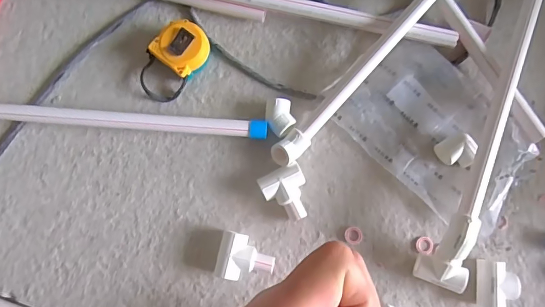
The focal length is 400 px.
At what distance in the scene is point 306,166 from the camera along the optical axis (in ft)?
1.642

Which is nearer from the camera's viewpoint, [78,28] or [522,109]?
[522,109]

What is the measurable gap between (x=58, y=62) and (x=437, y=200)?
524mm

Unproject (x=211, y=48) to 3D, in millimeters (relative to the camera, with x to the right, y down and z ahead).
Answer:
(-80, -138, 520)

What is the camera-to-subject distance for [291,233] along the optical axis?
489 mm

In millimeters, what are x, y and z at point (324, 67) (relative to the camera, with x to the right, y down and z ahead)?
(69, -114, 523)

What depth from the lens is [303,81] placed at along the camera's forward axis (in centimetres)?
51.7

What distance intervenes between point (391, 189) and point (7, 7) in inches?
22.39

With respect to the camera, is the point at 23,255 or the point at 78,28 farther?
the point at 78,28

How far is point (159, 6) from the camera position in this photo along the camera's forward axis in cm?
53.9

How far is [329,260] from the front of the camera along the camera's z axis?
181 millimetres

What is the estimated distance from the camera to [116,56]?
0.531m

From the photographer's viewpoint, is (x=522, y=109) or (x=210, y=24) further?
(x=210, y=24)

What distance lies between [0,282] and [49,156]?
161mm

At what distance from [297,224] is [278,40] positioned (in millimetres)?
244

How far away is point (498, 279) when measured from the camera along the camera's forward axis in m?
0.454

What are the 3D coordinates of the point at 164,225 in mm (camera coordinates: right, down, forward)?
(-135, 90, 495)

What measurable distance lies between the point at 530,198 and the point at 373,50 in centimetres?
26.8

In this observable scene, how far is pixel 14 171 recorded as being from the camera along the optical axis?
50.8 cm

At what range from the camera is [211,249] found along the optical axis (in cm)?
48.9

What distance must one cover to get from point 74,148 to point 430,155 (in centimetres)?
45.8
